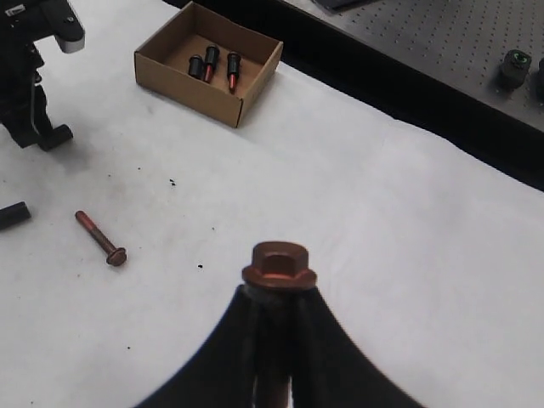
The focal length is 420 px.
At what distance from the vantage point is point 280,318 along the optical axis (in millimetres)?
100

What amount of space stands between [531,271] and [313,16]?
0.468m

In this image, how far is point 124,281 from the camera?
0.402 meters

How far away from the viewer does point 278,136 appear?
55.7 cm

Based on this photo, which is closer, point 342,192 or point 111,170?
point 111,170

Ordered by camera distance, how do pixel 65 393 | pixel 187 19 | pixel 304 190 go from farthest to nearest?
pixel 187 19
pixel 304 190
pixel 65 393

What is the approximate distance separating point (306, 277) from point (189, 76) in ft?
1.486

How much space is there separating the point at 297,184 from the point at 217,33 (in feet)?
0.877

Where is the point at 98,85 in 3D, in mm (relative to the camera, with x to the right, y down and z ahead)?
(-227, -128, 530)

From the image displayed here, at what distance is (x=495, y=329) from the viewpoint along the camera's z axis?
47.3 centimetres

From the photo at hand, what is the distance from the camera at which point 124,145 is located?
1.604ft

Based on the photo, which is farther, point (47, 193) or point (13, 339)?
point (47, 193)

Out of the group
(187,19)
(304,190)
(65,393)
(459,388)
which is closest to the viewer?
(65,393)

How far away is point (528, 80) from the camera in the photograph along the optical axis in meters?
0.688

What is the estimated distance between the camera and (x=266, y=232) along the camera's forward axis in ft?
1.542

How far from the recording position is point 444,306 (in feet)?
1.556

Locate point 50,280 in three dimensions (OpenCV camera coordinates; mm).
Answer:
(-209, 87, 386)

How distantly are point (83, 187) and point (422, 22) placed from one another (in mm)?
592

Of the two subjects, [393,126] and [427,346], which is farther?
[393,126]

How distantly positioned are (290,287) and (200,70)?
0.515 meters

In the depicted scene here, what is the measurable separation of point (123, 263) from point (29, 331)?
0.094 meters

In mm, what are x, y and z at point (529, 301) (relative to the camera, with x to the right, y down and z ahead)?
(305, 139, 505)

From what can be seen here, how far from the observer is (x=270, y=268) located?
0.102 metres
